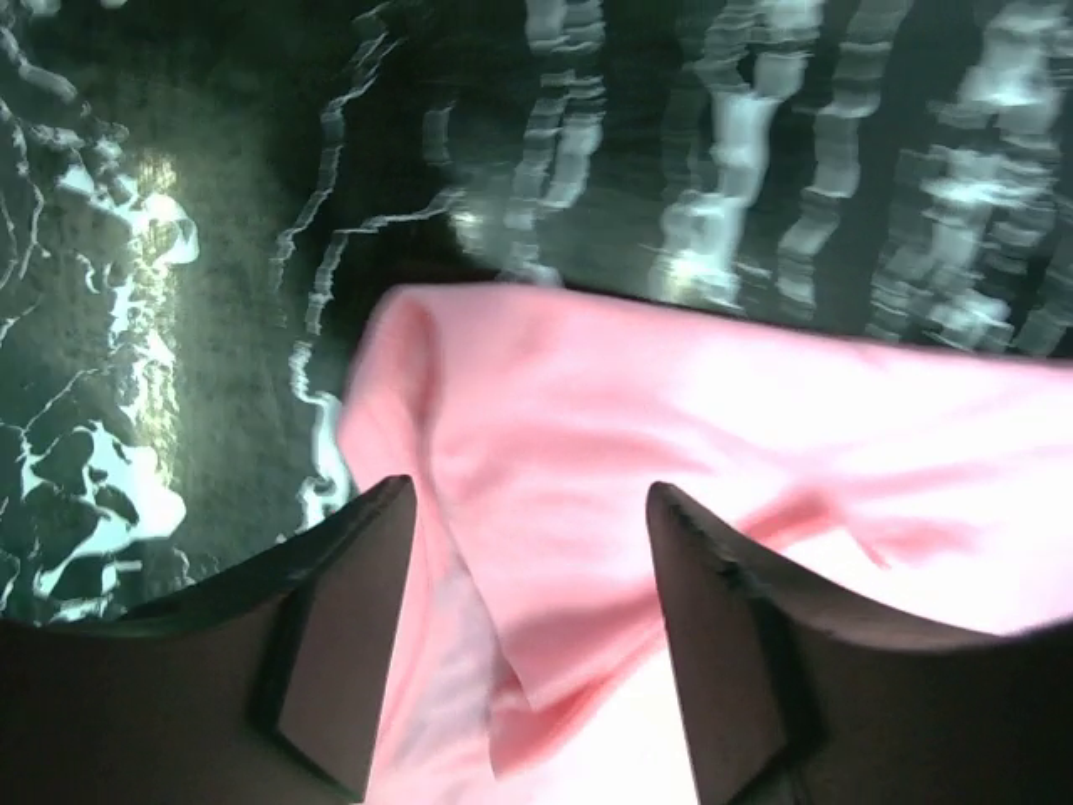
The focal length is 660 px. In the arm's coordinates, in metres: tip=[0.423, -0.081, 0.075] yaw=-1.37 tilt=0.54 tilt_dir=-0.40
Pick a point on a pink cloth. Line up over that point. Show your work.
Pink cloth: pixel (902, 470)
Going straight down, the gripper lands at: (470, 396)
Gap right in the image ~ 0.183 m
Gap up in the image ~ -0.054 m
Image right, in the arm's axes = (cos(yaw), sin(yaw)) = (cos(-1.37), sin(-1.37)) = (0.199, -0.980)
Image up, in the arm's axes = (-sin(yaw), cos(yaw)) = (0.980, 0.199)
Move = gap right * image right + gap up * image up = 0.183 * (0.199, -0.980) + (-0.054) * (0.980, 0.199) = (-0.017, -0.190) m
New position = tip + move = (0.423, -0.081) + (-0.017, -0.190) = (0.406, -0.271) m
Length of the move = sqrt((-0.017)**2 + (-0.190)**2) = 0.191 m
Lined up already (within 0.02 m)? 0.191 >= 0.02, so no
